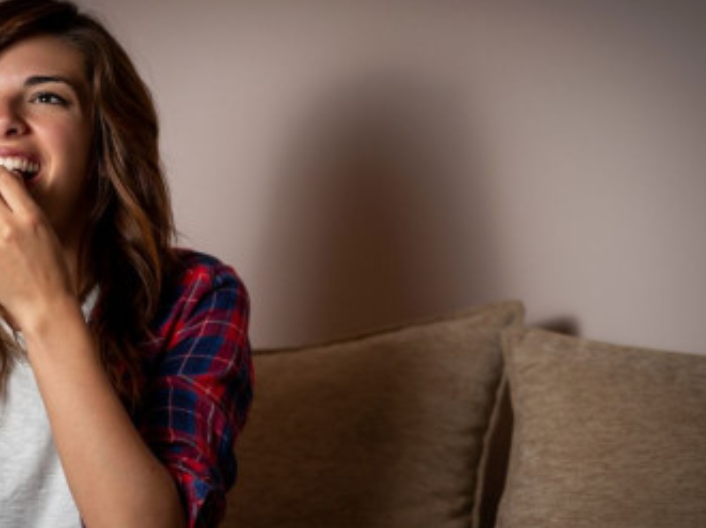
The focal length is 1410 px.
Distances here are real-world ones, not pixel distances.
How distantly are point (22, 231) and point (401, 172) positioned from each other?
861 millimetres

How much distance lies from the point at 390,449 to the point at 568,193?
1.74 ft

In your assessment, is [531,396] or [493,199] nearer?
[531,396]

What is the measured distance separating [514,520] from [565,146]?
67 cm

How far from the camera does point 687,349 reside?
2092 mm

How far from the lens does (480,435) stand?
193 centimetres

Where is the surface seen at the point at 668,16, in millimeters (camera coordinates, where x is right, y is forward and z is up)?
(456, 2114, 359)

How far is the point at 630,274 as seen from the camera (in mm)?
2133

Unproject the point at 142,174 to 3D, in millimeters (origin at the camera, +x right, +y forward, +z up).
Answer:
(-256, 1702, 109)

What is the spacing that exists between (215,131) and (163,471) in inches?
41.0

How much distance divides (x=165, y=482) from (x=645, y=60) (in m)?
1.07

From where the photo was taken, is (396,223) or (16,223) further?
(396,223)

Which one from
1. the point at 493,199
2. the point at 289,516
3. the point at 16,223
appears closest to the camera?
the point at 16,223

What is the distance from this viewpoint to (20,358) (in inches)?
64.6

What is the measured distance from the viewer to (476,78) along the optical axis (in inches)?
87.5

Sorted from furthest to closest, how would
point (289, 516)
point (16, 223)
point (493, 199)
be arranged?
point (493, 199)
point (289, 516)
point (16, 223)

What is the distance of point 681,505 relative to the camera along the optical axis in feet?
5.42

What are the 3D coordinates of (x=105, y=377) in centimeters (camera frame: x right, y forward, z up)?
(-26, 146, -12)

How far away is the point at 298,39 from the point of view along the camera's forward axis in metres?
2.32

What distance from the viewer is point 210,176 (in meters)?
2.38

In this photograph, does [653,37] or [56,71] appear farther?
[653,37]

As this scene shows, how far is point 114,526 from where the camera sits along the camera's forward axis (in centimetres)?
138

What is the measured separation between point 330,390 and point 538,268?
0.44m
